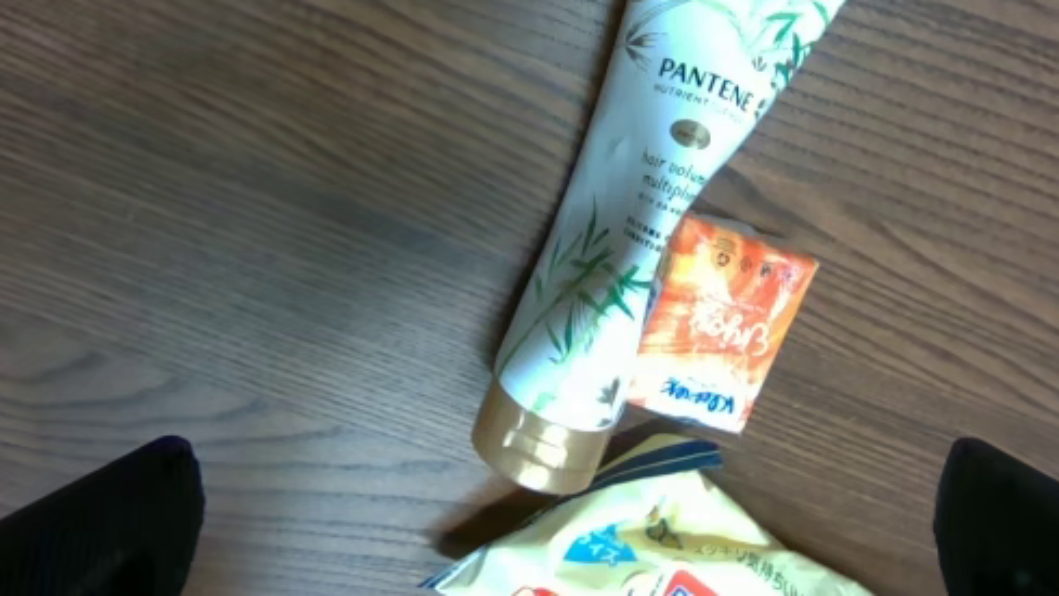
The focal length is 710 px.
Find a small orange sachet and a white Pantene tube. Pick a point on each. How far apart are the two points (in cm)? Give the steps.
Small orange sachet: pixel (722, 328), depth ≈ 25.2 cm
White Pantene tube: pixel (676, 161), depth ≈ 21.1 cm
Offset across the image ≈ 6.0 cm
Depth offset = 25.2 - 21.1 = 4.1 cm
Distance = sqrt(offset across the image^2 + depth offset^2) = sqrt(6.0^2 + 4.1^2) = 7.3 cm
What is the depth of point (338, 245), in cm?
25.9
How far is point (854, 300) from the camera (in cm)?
28.8
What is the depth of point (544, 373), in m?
0.23
